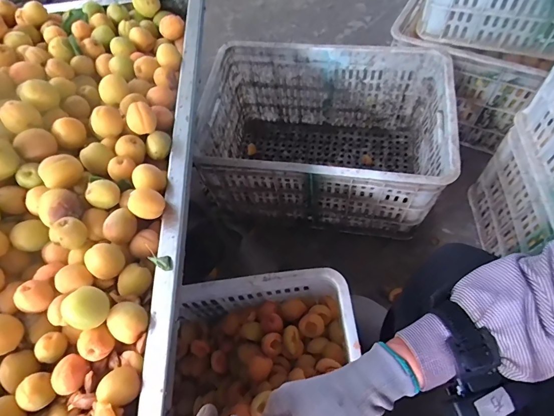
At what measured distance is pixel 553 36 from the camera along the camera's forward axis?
2.328 ft

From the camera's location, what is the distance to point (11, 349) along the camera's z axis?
360 mm

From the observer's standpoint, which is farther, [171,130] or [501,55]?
[501,55]

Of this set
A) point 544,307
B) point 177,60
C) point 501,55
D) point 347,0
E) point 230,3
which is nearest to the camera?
point 544,307

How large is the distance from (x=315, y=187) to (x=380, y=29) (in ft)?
2.38

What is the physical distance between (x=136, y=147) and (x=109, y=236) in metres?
0.13

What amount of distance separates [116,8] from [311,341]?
0.69 m

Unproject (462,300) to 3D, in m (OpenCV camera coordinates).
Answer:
(0.162, 0.081, 0.308)

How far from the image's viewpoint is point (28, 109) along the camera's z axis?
462 millimetres

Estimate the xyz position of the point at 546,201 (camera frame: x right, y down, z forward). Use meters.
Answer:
(0.450, -0.010, 0.588)

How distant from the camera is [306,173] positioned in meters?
0.68

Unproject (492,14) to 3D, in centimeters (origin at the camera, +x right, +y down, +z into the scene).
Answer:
(44.5, -40.0, 72.7)

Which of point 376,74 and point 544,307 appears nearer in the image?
point 544,307

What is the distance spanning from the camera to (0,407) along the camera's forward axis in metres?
0.34

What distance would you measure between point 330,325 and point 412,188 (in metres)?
0.29

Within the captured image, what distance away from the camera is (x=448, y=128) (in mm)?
695

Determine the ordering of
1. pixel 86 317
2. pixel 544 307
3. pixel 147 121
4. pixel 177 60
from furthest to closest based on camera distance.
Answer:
pixel 177 60
pixel 147 121
pixel 86 317
pixel 544 307

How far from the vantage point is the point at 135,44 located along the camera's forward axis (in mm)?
612

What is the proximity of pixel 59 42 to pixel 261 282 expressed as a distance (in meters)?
0.50

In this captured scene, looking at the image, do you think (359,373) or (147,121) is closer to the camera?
(359,373)

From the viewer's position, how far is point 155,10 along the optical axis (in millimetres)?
660

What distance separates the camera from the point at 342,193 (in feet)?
2.50

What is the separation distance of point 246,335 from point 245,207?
1.223ft
